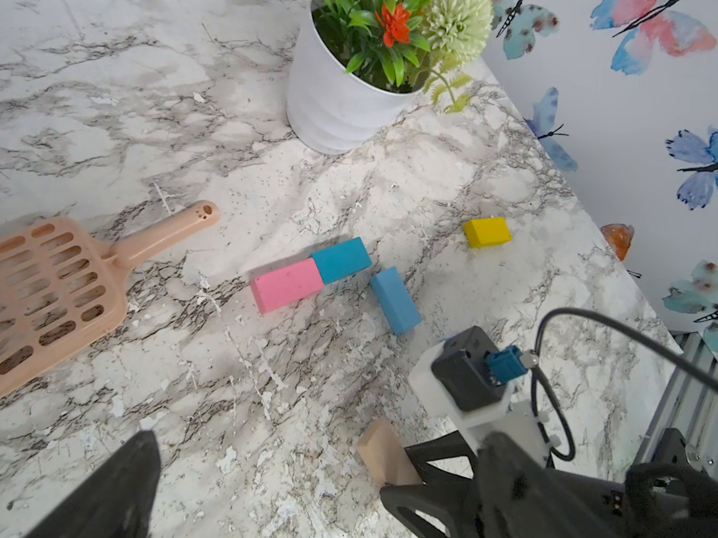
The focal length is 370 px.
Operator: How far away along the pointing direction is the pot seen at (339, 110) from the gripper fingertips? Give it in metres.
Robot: 0.289 metres.
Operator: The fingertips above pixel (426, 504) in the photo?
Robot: Yes.
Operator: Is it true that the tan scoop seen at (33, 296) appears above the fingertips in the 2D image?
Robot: Yes.
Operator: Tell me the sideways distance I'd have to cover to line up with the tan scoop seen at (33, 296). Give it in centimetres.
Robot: Left 18.4 centimetres.
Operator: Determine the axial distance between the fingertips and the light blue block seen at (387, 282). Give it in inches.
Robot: 9.7 inches.
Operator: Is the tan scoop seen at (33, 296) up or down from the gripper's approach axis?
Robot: Down.
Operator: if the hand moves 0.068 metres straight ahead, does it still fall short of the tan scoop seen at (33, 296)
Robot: Yes.
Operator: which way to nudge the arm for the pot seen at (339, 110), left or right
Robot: Right.
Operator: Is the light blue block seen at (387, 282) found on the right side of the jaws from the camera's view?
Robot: Yes.
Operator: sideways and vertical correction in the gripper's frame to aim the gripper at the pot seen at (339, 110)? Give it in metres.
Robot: Right 0.021 metres, then up 0.030 metres.
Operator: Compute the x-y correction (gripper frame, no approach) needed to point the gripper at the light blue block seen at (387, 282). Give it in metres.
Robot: Right 0.070 metres, then down 0.118 metres.
